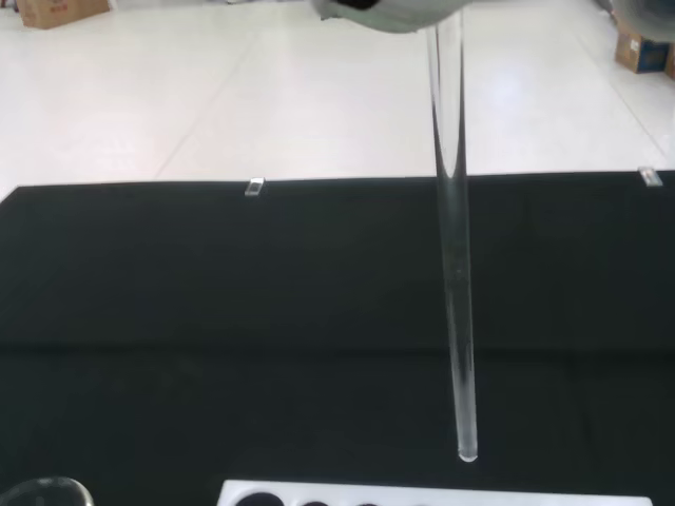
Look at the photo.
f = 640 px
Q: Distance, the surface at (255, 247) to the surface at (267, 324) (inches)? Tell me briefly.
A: distance from the surface at (255, 247) to the surface at (267, 324) is roughly 5.6 in
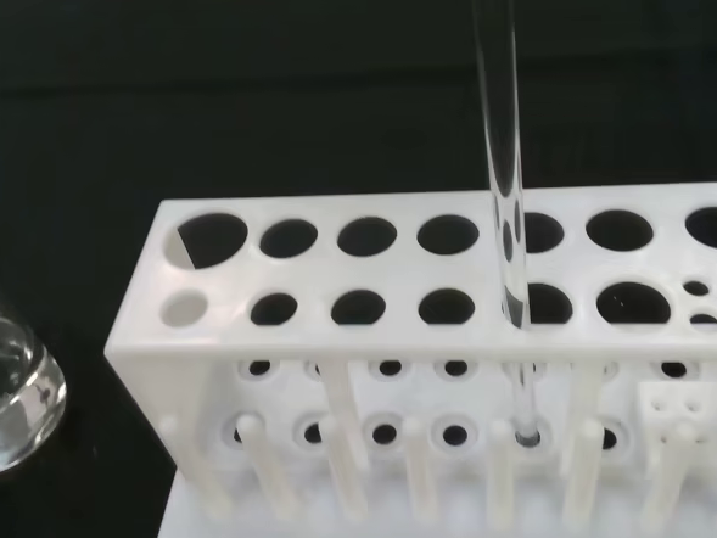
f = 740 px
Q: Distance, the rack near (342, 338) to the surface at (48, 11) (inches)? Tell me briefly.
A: distance from the rack near (342, 338) to the surface at (48, 11) is roughly 18.8 in
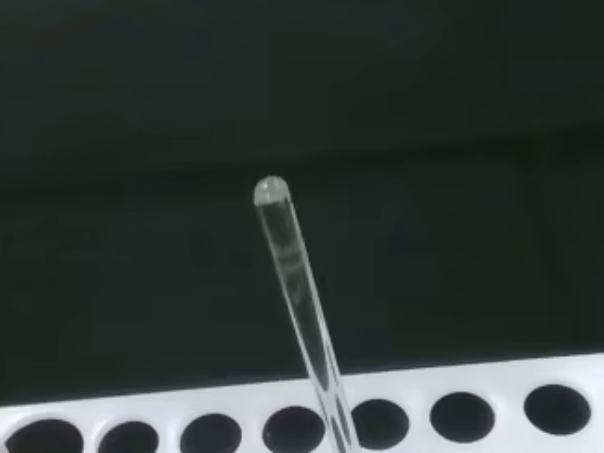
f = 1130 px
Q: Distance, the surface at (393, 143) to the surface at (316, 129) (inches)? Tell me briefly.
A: distance from the surface at (393, 143) to the surface at (316, 129) is roughly 1.7 in
